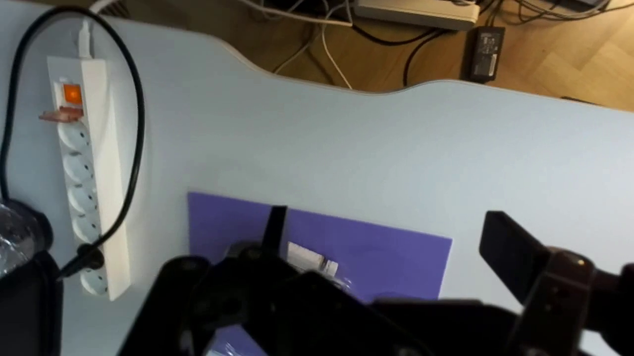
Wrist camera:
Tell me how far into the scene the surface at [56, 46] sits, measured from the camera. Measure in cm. About 42cm from the camera.
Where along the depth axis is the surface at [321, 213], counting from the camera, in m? Somewhere near 0.44m.
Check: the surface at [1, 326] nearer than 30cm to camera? no
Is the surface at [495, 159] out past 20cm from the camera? yes
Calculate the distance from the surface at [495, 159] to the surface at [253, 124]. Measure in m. The distance is about 0.27m.
